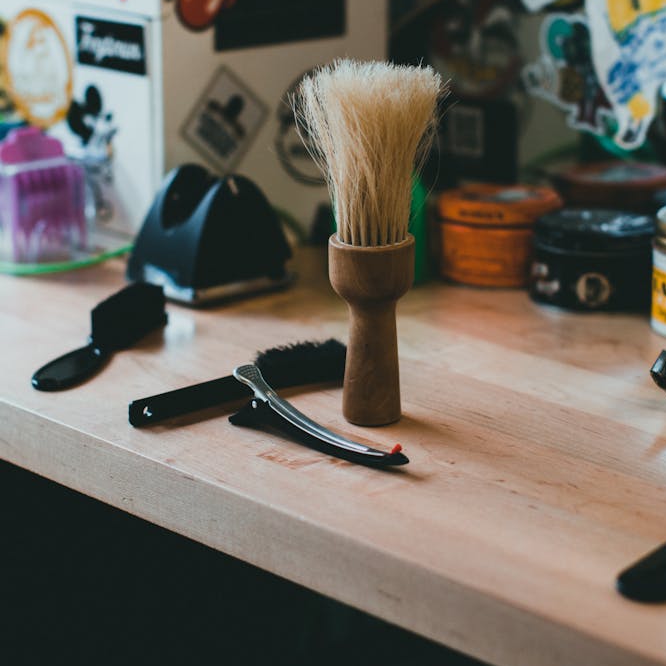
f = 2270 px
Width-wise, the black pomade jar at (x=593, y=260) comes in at 0.07 m.
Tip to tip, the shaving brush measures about 0.19 m.
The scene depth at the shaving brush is 1.16 m.
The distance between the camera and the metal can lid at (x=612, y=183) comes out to 1.46 m.
